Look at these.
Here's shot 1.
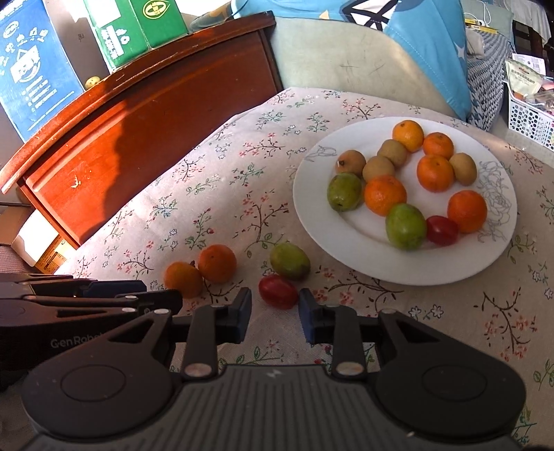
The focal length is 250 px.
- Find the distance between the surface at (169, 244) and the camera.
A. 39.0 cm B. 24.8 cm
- B.
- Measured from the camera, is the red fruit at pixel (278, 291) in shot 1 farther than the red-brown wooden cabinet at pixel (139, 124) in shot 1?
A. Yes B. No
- B.
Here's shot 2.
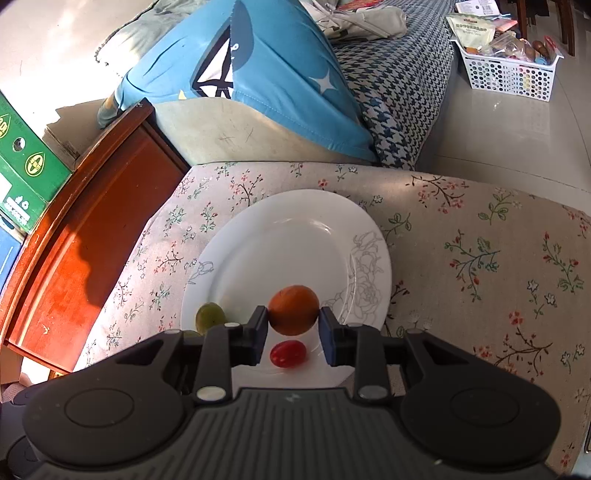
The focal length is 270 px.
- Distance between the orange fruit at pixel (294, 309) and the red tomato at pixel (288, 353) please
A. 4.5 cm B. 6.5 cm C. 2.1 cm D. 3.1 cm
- B.
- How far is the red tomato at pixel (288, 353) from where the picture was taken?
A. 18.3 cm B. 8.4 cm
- A.
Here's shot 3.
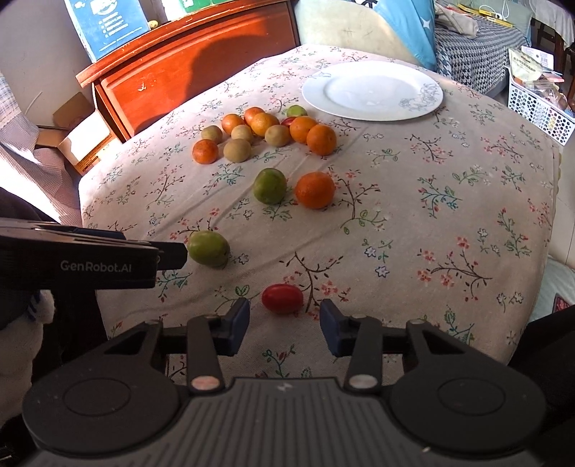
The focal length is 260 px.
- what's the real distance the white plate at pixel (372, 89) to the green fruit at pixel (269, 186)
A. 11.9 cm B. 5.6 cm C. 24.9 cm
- C.
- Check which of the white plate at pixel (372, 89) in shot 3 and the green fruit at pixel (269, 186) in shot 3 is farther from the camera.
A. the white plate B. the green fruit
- A.
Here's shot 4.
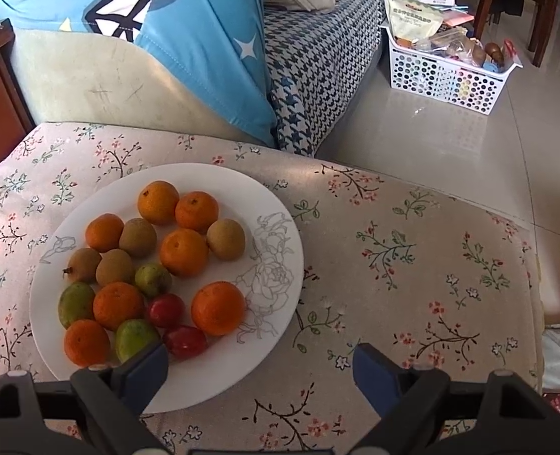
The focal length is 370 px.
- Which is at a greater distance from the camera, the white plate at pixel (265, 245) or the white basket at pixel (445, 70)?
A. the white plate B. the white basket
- B.
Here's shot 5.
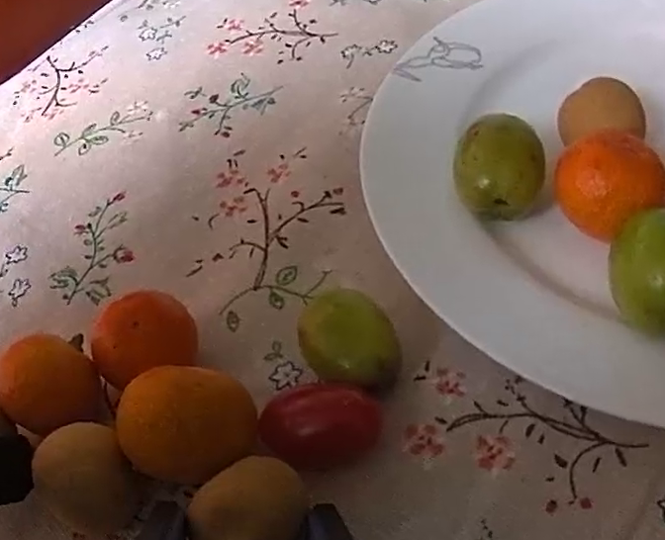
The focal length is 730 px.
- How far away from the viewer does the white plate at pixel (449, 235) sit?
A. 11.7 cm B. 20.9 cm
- B.
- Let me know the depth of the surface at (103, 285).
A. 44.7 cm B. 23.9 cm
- B.
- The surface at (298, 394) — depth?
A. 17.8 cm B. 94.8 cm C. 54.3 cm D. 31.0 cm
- A.
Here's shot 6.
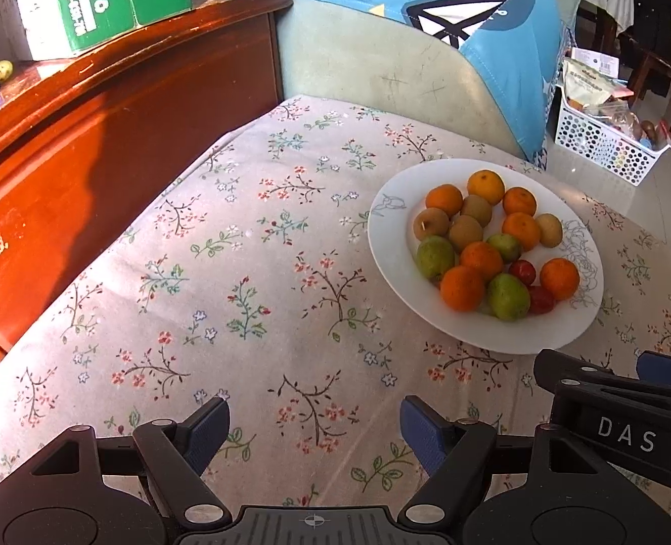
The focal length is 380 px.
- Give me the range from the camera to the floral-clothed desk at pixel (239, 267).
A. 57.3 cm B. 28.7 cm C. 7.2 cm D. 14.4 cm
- B.
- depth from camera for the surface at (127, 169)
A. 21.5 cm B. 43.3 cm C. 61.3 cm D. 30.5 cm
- D.
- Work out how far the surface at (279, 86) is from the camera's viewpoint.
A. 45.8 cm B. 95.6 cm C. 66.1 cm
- A.
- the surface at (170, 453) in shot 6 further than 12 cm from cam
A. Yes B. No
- B.
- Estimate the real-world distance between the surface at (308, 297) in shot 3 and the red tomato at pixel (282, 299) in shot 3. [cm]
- 2.3 cm.
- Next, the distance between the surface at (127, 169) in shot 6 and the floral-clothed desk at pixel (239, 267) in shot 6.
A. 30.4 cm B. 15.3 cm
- B.
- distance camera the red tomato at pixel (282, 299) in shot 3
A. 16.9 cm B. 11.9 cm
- A.
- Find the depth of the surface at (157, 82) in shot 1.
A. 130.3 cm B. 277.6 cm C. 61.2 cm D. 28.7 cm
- D.
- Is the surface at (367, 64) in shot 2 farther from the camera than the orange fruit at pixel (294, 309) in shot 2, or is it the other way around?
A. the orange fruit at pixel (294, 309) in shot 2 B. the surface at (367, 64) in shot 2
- B.
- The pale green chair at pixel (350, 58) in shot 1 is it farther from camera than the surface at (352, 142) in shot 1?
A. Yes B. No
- A.
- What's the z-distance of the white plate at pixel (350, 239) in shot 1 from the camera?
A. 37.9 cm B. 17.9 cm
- B.
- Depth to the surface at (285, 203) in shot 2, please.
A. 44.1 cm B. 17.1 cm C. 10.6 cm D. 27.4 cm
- D.
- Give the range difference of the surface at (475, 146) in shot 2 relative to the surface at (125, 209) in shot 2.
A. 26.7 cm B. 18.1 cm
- A.
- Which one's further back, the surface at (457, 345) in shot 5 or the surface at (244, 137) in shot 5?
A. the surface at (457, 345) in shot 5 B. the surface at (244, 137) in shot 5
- B.
